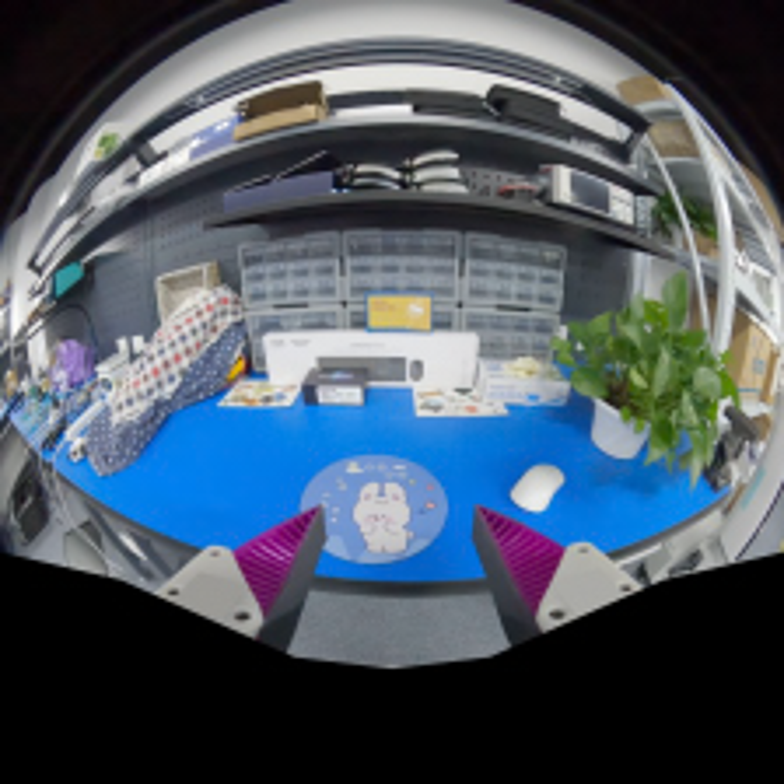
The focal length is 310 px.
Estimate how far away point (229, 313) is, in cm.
78.7
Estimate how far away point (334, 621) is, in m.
0.847
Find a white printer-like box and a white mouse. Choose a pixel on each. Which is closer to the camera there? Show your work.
White printer-like box: at (365, 355), depth ≈ 72.6 cm
White mouse: at (537, 488), depth ≈ 40.0 cm
Compare the depths: 40.0 < 72.6
Closer: white mouse
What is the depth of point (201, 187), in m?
0.708
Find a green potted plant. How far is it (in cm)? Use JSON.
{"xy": [652, 365], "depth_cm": 35.2}
